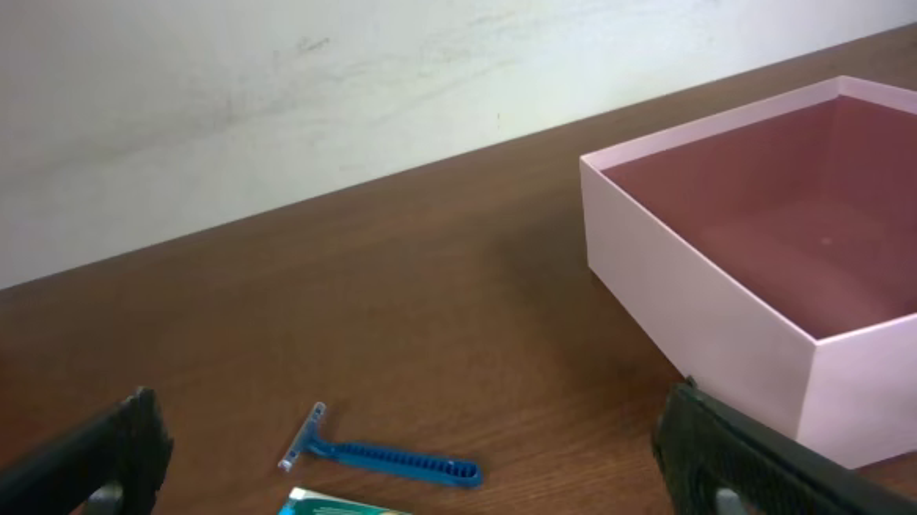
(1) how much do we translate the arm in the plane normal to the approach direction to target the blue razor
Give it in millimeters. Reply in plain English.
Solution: It needs 3mm to the right and 161mm down.
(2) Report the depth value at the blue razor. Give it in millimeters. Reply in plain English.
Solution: That's 274mm.
